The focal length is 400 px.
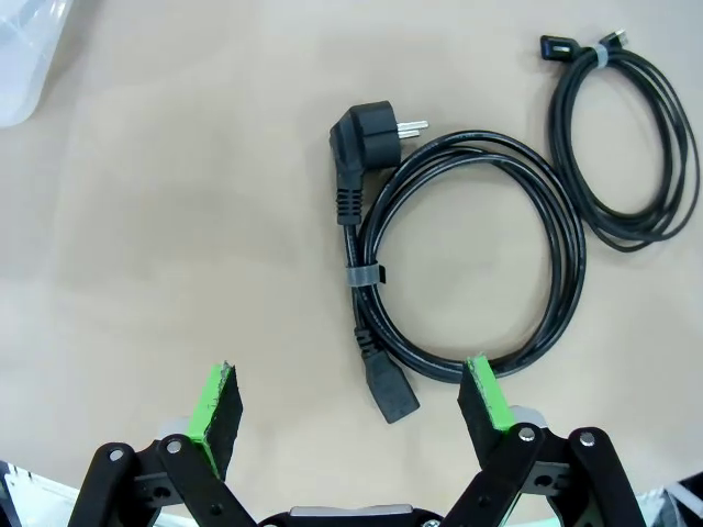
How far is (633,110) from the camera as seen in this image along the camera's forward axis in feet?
0.787

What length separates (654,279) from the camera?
0.837 ft

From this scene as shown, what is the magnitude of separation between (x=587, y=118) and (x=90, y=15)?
0.367 meters

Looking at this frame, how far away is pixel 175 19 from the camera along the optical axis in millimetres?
206

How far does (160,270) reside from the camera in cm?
22.2

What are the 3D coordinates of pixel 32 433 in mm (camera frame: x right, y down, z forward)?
(-251, 129, 222)

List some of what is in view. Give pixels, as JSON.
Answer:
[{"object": "thicker cable", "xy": [368, 275]}, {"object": "thinner cable", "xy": [631, 233]}]

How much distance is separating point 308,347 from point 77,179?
0.610 ft

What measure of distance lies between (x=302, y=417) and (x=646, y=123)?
0.343 meters

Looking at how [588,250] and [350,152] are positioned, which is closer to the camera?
[350,152]

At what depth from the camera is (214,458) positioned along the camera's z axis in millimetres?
101

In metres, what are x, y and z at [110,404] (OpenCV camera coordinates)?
(-0.164, 0.092, 0.226)

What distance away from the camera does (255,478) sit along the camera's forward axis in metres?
0.240

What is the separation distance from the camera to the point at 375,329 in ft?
0.738

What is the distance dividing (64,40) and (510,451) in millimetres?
344

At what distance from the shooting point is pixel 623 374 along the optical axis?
10.26 inches

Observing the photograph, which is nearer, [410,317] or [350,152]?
[350,152]
